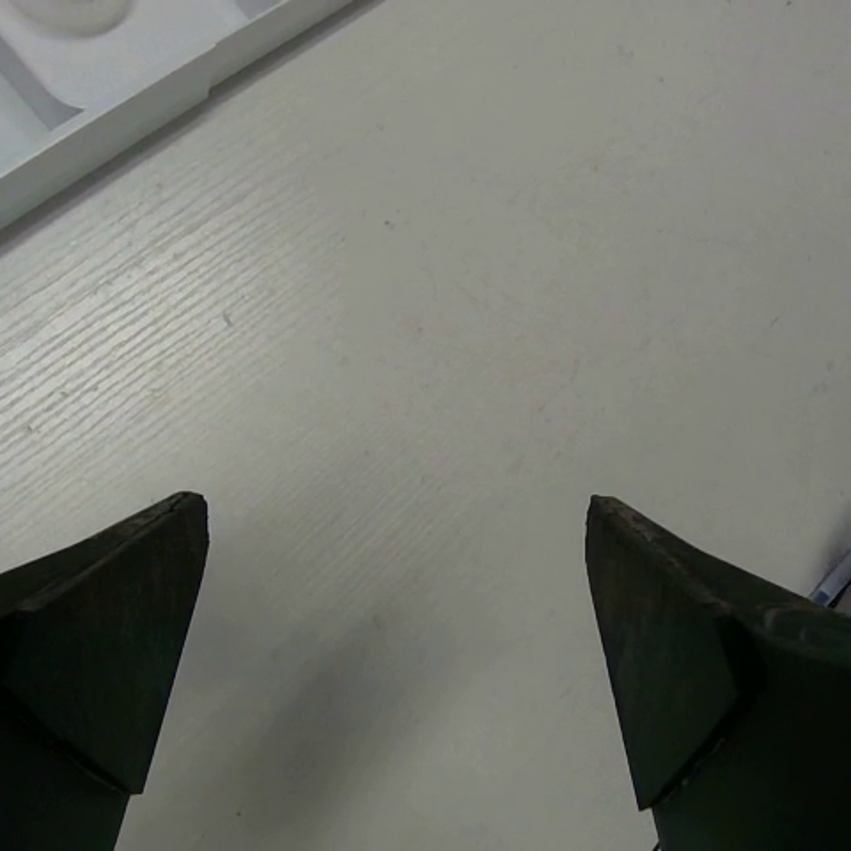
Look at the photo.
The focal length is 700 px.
Ignoring left-right and up-down, how far ahead of the fingers along the gripper's pointing direction is the tray at (x=2, y=110)? Answer: The tray at (x=2, y=110): 0.188 m.
The tray at (x=2, y=110), relative to the gripper: left side or right side? Answer: Left, judging by the image.
